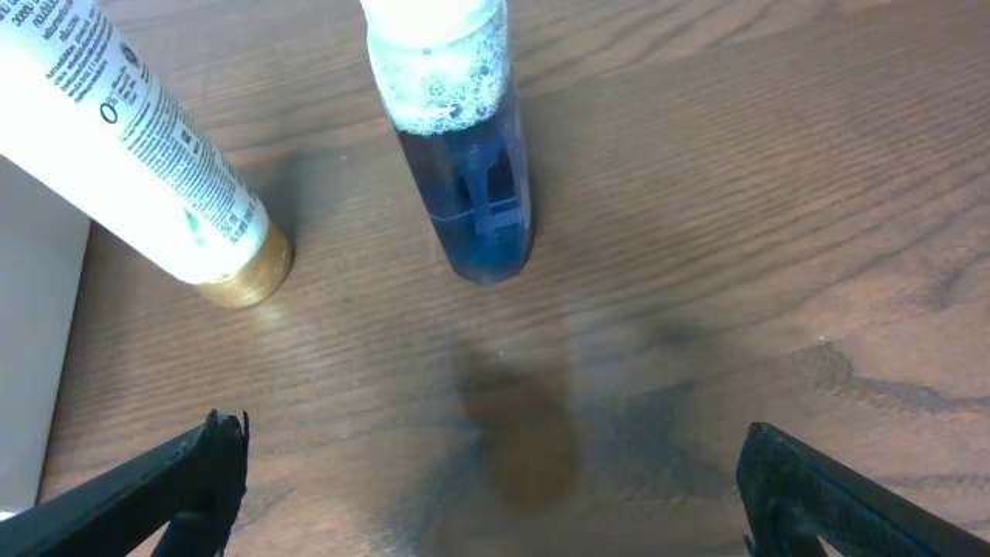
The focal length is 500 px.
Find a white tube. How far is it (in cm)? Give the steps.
Position in the image: (127, 138)
Endpoints: (69, 203), (181, 109)
Span in pixels = sqrt((181 - 69)**2 + (203 - 109)**2) = 146 px
True span ~ 4.8 cm
Distance from the camera = focal length * true span / span in pixels = 500 * 4.8 / 146 = 16.4 cm
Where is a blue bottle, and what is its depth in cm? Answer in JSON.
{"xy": [469, 170], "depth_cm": 16.4}
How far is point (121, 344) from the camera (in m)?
0.237
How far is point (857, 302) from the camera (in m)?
0.196
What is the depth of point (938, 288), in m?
0.195
